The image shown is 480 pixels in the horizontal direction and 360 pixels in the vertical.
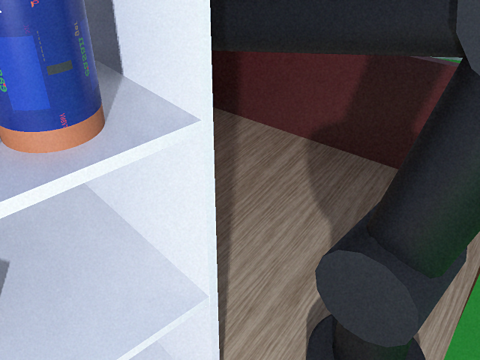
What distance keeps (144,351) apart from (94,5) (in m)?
0.42

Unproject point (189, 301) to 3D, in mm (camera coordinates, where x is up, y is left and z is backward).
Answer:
(-111, 46, -431)

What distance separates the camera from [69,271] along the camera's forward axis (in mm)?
459

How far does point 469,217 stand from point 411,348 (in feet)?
0.90

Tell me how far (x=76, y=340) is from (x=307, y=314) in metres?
0.35

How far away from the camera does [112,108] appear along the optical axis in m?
0.34

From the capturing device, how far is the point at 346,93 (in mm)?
937

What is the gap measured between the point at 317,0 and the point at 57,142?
22.5 centimetres

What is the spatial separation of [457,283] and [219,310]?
0.36m

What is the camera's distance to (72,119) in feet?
0.94

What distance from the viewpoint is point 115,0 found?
0.35 m

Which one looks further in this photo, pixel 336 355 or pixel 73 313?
pixel 336 355

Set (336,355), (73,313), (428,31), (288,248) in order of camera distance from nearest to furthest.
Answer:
(428,31) → (73,313) → (336,355) → (288,248)

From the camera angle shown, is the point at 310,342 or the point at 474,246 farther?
the point at 474,246

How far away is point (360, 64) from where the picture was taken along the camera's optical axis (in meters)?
0.89

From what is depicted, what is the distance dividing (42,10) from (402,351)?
466mm

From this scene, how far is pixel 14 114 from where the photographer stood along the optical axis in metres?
0.28

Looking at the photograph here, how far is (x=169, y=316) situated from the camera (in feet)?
1.36

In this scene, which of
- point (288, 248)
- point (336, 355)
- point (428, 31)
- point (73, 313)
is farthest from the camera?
point (288, 248)

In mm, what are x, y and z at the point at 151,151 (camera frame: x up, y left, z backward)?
(18, 58, -309)

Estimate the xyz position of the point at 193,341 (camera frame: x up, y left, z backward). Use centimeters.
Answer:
(-17.5, 5.0, -51.0)

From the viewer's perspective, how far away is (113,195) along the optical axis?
518 mm

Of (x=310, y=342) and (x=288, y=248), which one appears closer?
(x=310, y=342)
